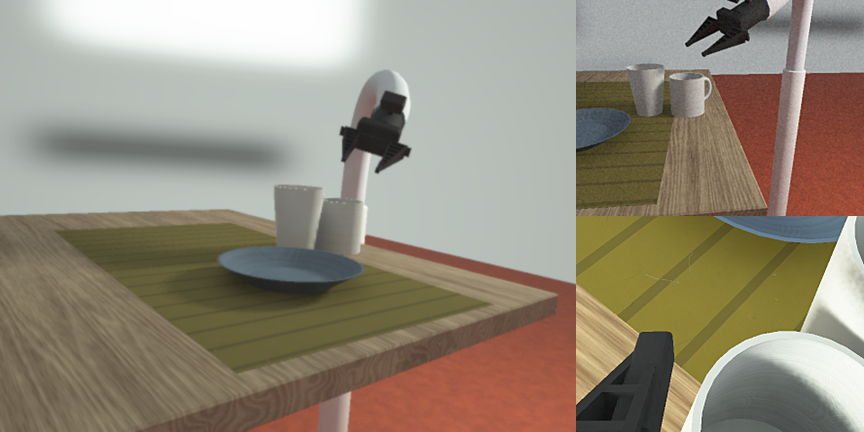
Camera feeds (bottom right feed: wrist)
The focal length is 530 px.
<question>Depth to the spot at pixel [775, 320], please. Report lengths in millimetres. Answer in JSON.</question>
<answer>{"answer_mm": 304}</answer>
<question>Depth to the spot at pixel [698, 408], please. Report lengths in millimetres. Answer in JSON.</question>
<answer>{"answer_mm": 174}</answer>
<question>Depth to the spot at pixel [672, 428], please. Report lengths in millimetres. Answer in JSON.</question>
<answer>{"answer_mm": 260}</answer>
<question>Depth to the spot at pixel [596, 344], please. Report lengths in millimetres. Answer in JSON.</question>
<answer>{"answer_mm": 274}</answer>
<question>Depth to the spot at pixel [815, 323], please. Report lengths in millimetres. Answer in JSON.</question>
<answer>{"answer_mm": 242}</answer>
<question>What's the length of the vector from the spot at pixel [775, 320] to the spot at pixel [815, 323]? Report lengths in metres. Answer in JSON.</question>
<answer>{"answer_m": 0.064}</answer>
